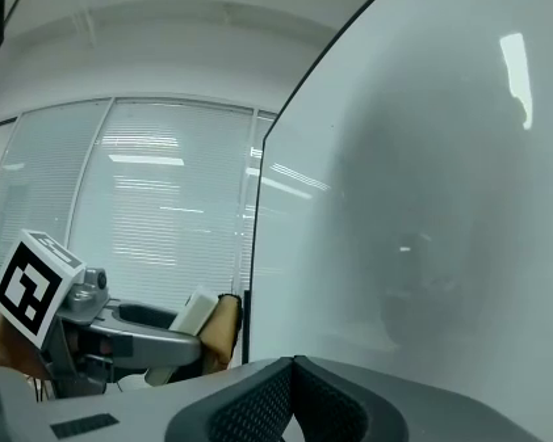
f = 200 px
Measured from the camera, the farther of the spot at pixel (285, 74) and the spot at pixel (121, 291) is the spot at pixel (285, 74).
Looking through the camera, the spot at pixel (436, 192) is about 0.17 m away.
In camera coordinates, the spot at pixel (184, 129) has a depth of 1.43 m.
